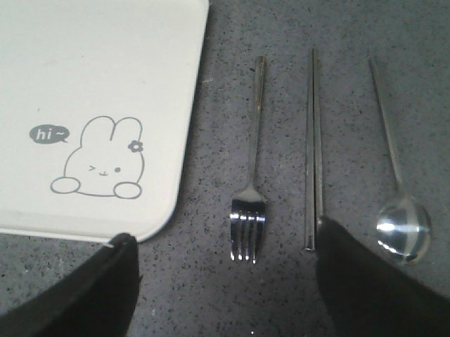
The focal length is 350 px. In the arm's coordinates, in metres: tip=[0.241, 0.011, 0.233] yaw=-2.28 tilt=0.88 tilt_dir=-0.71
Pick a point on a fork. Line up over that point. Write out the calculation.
Fork: pixel (247, 217)
Where the gripper would land: (232, 306)
Offset right in the picture ≈ 0.012 m
Offset up in the picture ≈ 0.058 m
Picture right, in the arm's axes = (cos(yaw), sin(yaw)) = (cos(-2.28), sin(-2.28)) = (-0.651, -0.759)
Picture up, in the arm's axes = (-sin(yaw), cos(yaw)) = (0.759, -0.651)
Move = offset right × picture right + offset up × picture up = 0.012 × (-0.651, -0.759) + 0.058 × (0.759, -0.651) = (0.036, -0.047) m
Target = tip + move = (0.241, 0.011) + (0.036, -0.047) = (0.277, -0.036) m
Distance to move = √(0.036² + (-0.047)²) = 0.059 m
Lined up to begin with (within 0.02 m)? 0.059 ≥ 0.02, so no
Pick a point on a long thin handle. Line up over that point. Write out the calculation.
Long thin handle: pixel (260, 62)
Where the gripper would land: (232, 306)
Offset right in the picture ≈ 0.030 m
Offset up in the picture ≈ 0.204 m
Picture right, in the arm's axes = (cos(yaw), sin(yaw)) = (cos(-2.28), sin(-2.28)) = (-0.651, -0.759)
Picture up, in the arm's axes = (-sin(yaw), cos(yaw)) = (0.759, -0.651)
Move = offset right × picture right + offset up × picture up = 0.030 × (-0.651, -0.759) + 0.204 × (0.759, -0.651) = (0.135, -0.156) m
Target = tip + move = (0.241, 0.011) + (0.135, -0.156) = (0.376, -0.145) m
Distance to move = √(0.135² + (-0.156)²) = 0.206 m
Lined up to begin with (within 0.02 m)? 0.206 ≥ 0.02, so no
